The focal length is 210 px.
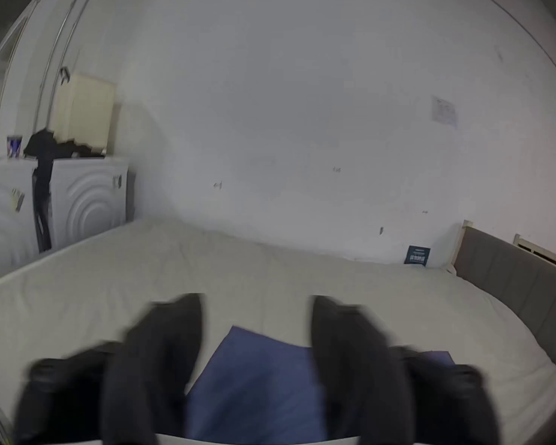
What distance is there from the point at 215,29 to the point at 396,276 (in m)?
1.785

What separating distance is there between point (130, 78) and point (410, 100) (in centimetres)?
189.3

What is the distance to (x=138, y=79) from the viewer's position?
1.052m

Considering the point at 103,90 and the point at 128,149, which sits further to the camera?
the point at 128,149

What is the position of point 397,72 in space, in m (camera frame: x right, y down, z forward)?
(0.740, -0.862, 0.937)

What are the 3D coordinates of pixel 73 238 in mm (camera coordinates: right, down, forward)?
(-1006, 110, 732)

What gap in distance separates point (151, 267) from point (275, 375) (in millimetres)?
544

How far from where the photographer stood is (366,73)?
0.960 meters

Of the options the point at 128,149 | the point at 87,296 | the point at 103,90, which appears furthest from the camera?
the point at 128,149

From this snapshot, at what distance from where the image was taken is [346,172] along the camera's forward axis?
3.654 ft

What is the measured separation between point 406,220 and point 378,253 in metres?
0.257

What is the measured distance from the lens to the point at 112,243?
72.2 cm

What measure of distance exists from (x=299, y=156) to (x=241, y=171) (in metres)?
0.330

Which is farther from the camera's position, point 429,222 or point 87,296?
point 429,222

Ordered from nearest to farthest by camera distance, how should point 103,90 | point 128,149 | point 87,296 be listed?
1. point 87,296
2. point 103,90
3. point 128,149

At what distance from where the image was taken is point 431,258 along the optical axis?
1183 mm

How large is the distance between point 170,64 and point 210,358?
1567mm

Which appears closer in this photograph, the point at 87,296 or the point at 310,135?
the point at 87,296

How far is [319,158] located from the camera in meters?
1.107

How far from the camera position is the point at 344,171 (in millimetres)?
1113

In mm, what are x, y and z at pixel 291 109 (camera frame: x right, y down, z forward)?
(84, -610, 1052)

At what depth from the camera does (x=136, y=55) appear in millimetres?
995

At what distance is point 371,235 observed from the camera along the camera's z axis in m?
1.182
